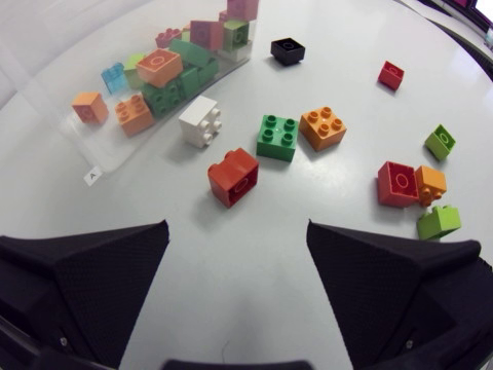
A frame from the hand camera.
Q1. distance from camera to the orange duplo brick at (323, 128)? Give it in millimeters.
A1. about 192 mm

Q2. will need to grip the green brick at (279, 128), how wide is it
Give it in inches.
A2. about 1.2 in

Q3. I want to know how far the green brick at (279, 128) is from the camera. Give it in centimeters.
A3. about 19.0 cm

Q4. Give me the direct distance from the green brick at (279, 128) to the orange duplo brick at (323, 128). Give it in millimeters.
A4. about 40 mm

